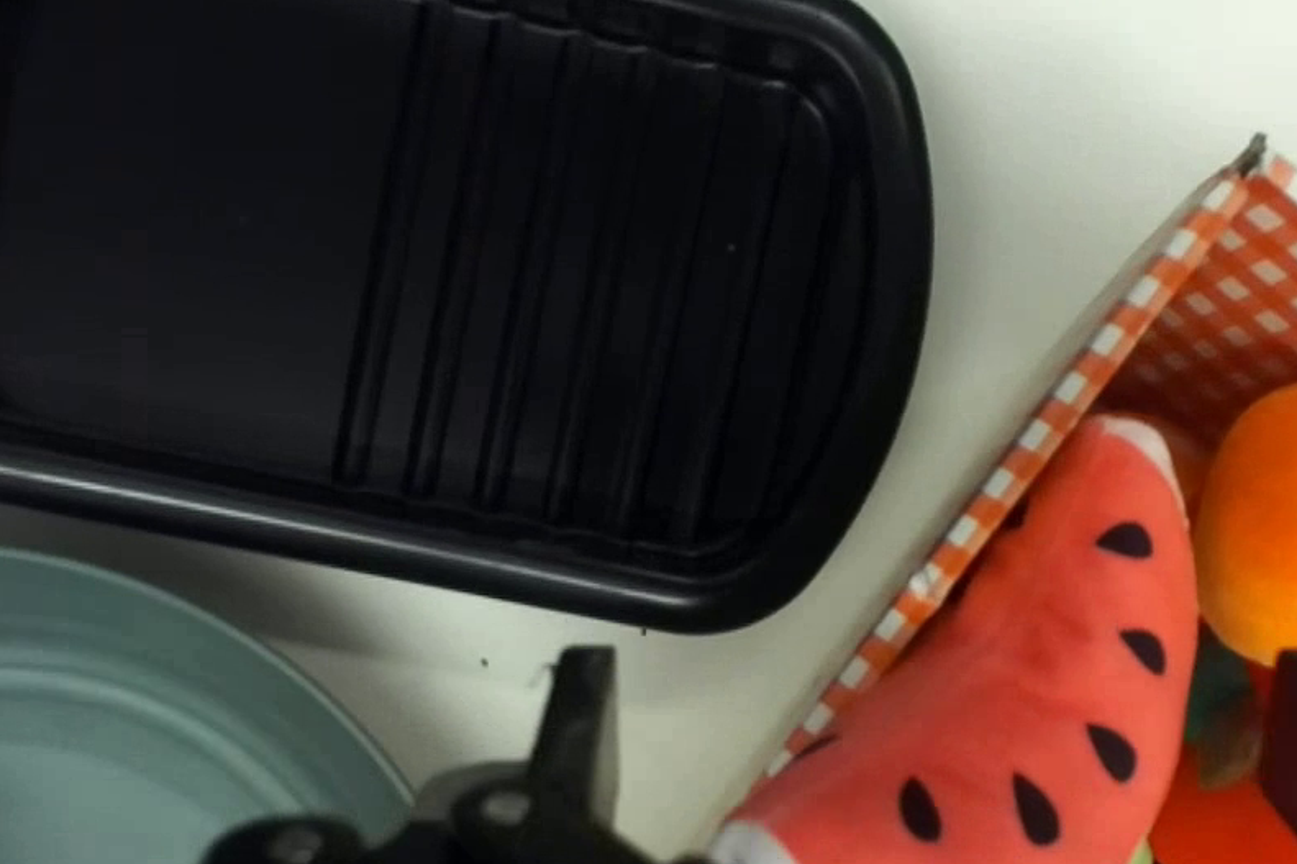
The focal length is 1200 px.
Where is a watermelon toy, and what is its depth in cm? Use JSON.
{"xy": [942, 832], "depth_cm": 17.6}
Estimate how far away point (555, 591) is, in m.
0.29
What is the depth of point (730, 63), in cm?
30.0
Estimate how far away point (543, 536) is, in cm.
29.8
